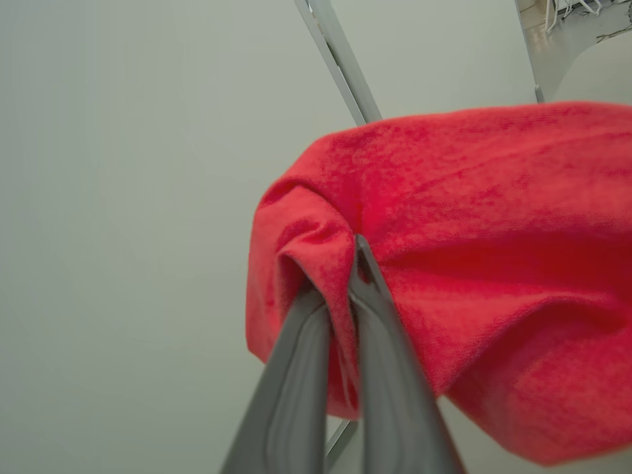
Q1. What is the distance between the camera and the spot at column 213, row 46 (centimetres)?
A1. 49.1

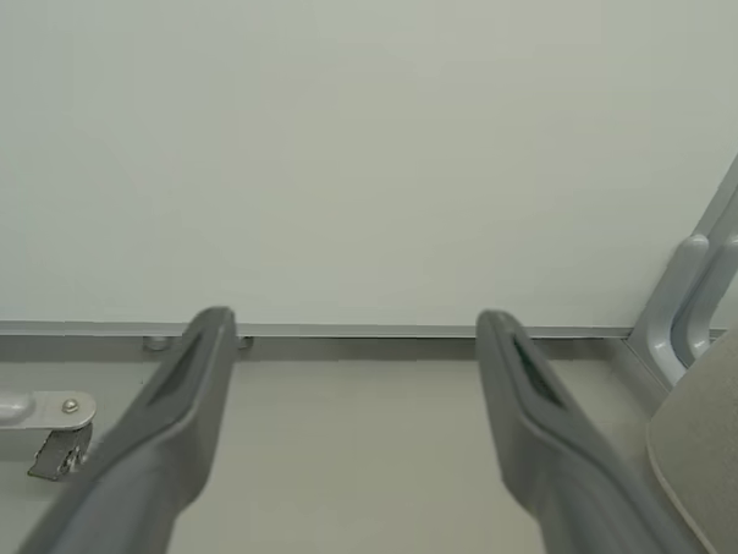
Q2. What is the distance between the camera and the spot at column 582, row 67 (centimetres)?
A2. 61.4

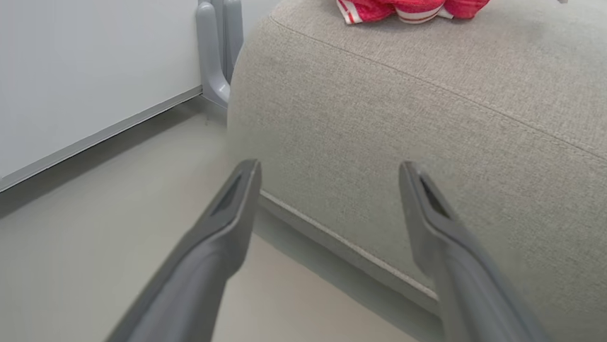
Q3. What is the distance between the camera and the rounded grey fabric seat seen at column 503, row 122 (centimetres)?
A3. 27.6

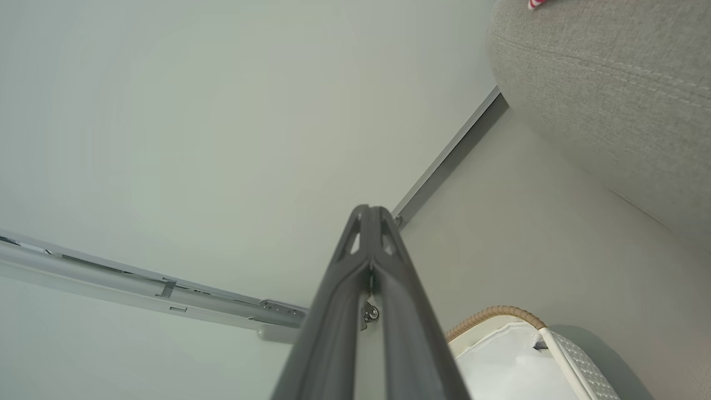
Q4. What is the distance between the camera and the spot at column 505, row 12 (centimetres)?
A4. 29.3

